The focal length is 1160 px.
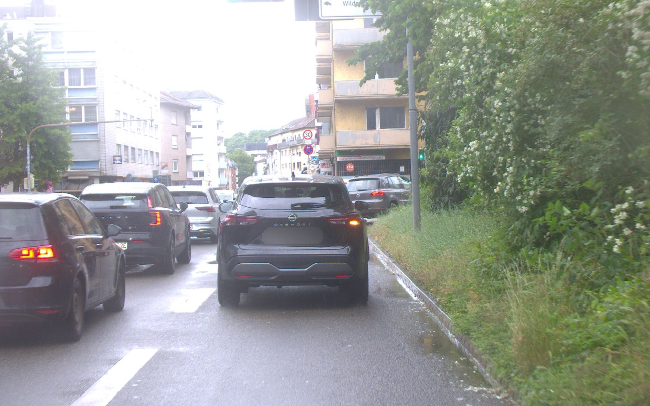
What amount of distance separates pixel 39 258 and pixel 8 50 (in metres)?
67.4

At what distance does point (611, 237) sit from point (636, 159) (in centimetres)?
86

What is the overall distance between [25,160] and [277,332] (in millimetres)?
63399

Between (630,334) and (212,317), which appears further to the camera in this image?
(212,317)

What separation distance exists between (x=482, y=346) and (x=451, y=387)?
1.19 m

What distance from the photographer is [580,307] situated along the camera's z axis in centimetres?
862

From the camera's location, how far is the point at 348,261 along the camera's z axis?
516 inches

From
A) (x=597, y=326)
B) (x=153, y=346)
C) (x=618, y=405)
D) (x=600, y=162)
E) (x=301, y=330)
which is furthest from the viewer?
(x=301, y=330)

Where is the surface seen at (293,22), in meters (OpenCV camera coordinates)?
(-0.88, -5.15, 33.98)

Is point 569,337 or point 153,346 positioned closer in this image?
point 569,337

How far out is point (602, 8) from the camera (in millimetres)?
9267

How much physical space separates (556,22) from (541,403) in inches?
138

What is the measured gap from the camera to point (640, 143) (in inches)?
365

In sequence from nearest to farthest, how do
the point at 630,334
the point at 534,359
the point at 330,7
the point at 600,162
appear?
1. the point at 630,334
2. the point at 534,359
3. the point at 600,162
4. the point at 330,7

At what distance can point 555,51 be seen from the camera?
9.27m

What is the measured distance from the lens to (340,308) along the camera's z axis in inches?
527

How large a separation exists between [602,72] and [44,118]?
65.6 meters

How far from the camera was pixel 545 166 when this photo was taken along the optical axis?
34.4 feet

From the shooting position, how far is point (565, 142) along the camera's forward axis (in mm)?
9096

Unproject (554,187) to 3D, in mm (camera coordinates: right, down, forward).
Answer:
(2136, -103, 10681)

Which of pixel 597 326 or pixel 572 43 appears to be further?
pixel 572 43

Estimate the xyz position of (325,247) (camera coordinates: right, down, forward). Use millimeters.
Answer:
(26, 550, 13109)

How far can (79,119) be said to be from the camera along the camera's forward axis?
74.3m
